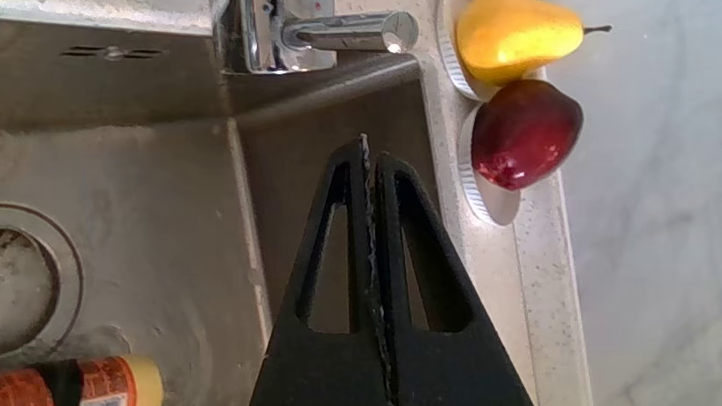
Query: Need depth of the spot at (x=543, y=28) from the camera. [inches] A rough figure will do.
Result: Estimated at 18 inches.
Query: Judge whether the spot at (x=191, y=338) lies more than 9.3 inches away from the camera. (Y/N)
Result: Y
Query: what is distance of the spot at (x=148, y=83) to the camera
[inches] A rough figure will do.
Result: 14 inches or so.
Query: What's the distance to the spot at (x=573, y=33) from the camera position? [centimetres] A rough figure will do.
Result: Somewhere near 46 centimetres.
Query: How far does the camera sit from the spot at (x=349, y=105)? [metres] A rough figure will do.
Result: Depth: 0.50 metres.
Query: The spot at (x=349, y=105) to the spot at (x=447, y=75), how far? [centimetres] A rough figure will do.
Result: Looks like 9 centimetres.
